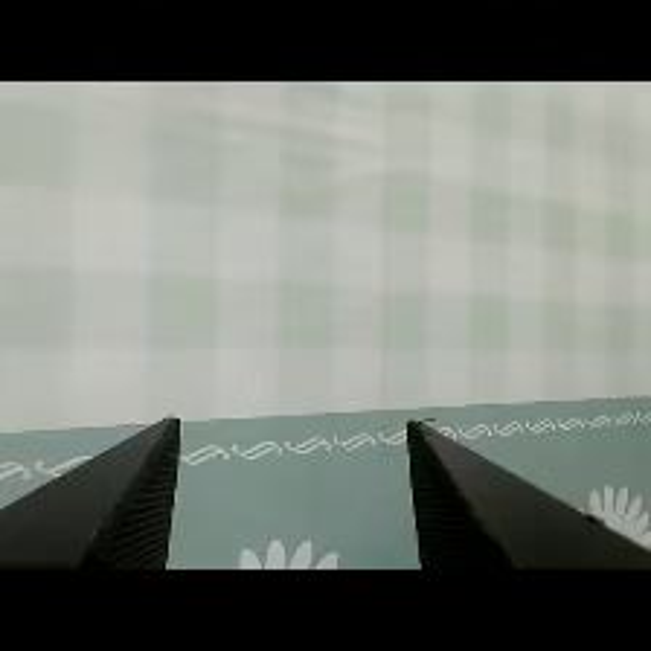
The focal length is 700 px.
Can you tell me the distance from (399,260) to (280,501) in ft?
0.559

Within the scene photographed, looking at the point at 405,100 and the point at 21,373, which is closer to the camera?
the point at 21,373

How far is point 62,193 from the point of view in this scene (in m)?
0.341

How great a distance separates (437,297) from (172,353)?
190mm

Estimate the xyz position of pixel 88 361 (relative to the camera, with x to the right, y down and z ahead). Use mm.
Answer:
(-106, 12, 345)

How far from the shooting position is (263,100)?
0.402 metres

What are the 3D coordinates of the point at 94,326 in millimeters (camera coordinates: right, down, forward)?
(-104, -5, 347)

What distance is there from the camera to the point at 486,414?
0.490 meters

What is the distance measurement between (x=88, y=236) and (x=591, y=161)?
407mm

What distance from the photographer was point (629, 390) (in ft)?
1.895

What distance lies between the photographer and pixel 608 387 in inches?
22.19

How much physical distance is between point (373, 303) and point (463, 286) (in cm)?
7.9

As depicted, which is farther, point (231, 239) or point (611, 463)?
point (611, 463)

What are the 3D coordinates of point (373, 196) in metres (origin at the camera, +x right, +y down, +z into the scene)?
(0.044, -0.089, 0.441)

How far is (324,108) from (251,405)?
7.27 inches

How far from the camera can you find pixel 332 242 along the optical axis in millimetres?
424

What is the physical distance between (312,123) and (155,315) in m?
0.153

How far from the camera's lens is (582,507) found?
0.543 m

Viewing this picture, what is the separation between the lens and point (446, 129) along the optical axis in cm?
47.6

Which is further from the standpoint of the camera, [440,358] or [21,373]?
[440,358]

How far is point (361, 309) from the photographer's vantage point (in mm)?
435
